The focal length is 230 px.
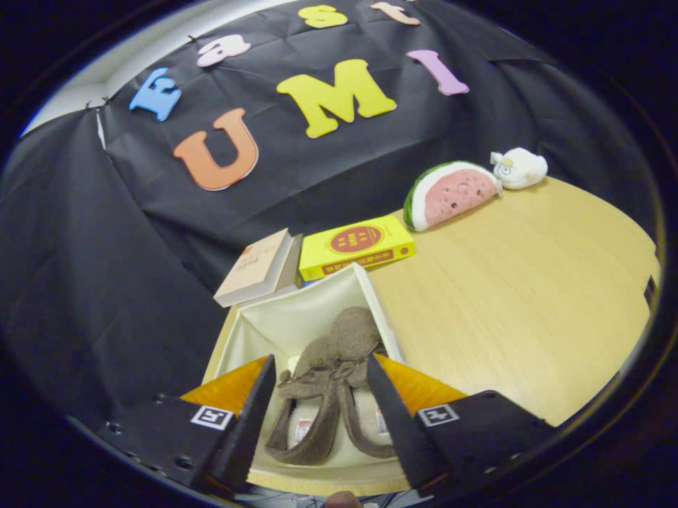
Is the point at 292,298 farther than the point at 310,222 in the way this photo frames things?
No

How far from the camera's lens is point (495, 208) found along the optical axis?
52.4 cm

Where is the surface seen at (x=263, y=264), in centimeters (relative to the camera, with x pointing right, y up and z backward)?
(-18.9, -2.9, -55.4)

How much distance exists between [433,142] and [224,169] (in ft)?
2.662

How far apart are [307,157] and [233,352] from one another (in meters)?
0.735

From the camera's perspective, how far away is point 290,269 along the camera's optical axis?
545mm

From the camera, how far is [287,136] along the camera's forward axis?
69.3 cm

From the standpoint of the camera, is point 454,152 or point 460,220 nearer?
point 460,220

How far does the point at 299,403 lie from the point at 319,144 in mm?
833

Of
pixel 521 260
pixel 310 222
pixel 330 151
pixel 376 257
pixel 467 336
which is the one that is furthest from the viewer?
pixel 310 222

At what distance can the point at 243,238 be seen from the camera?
86.5 cm

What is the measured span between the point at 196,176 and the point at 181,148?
17.0cm

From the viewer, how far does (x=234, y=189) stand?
0.771 m

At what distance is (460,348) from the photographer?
0.267m

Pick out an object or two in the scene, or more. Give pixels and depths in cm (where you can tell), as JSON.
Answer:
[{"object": "open white storage box", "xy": [299, 321], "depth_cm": 30.9}, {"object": "small white plush", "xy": [520, 168]}, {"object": "wooden table", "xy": [525, 282]}, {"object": "yellow book", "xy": [356, 246], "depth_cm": 54.1}, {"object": "watermelon-slice plush", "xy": [451, 194], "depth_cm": 51.4}, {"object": "beige book", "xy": [258, 268], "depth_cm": 54.3}]

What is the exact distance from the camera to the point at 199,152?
67.8 centimetres

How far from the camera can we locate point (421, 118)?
2.215 ft

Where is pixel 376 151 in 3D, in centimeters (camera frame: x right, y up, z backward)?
(13.9, 42.7, -74.1)
